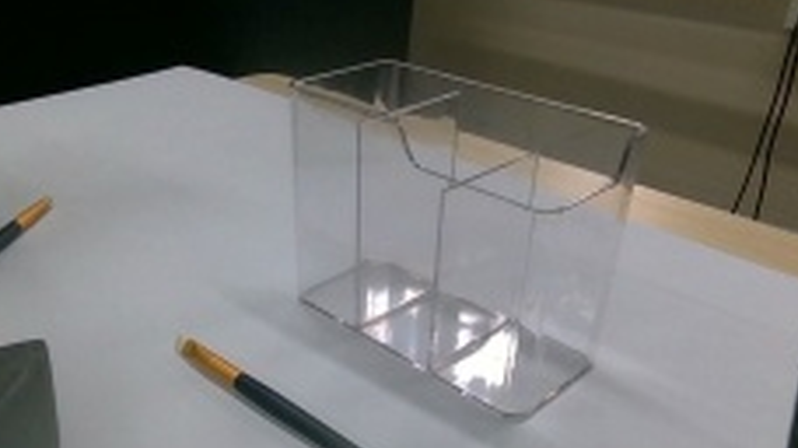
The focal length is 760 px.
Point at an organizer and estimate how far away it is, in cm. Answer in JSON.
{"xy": [481, 208], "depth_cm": 25.3}
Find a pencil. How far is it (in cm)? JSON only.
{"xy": [208, 362], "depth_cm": 30.5}
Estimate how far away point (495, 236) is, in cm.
25.3
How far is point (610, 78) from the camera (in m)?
1.51
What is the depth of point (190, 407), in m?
0.29
